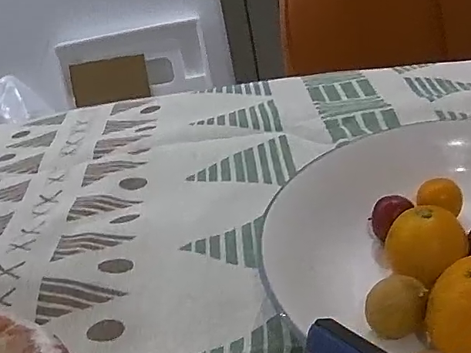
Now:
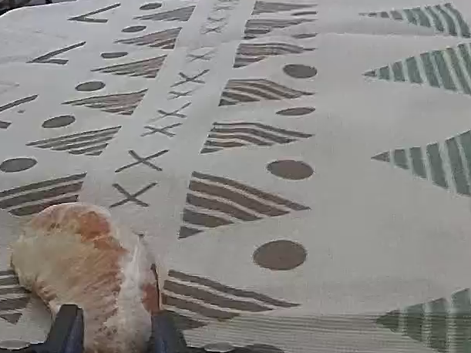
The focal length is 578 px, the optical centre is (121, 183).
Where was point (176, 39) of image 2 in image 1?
[39, 164]
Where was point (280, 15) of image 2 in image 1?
[125, 133]
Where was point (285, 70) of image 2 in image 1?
[121, 184]
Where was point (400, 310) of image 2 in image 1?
out of view
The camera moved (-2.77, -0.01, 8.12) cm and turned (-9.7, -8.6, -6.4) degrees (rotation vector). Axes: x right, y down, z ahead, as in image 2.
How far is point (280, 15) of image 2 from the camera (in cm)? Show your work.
In image 1: (125, 133)
Lens distortion: too large to triangulate
Depth: about 37.8 cm
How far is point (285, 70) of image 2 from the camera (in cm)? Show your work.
In image 1: (121, 184)
Lens distortion: too large to triangulate
Depth: about 30.5 cm
